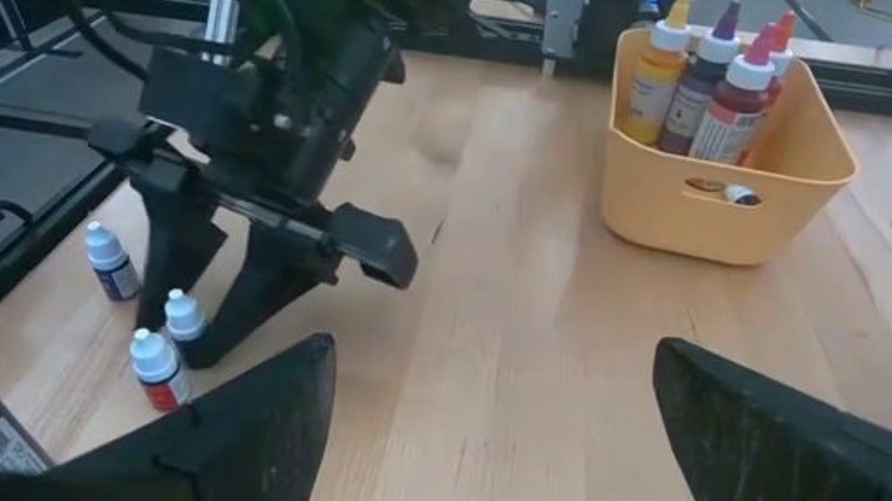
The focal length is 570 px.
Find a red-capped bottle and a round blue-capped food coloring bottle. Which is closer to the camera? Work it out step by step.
Red-capped bottle: pixel (726, 132), depth ≈ 38.8 cm
Round blue-capped food coloring bottle: pixel (111, 263), depth ≈ 29.6 cm
Comparison: 29.6 < 38.8
Answer: round blue-capped food coloring bottle
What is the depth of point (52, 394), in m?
0.27
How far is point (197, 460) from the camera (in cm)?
6.2
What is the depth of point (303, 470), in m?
0.09
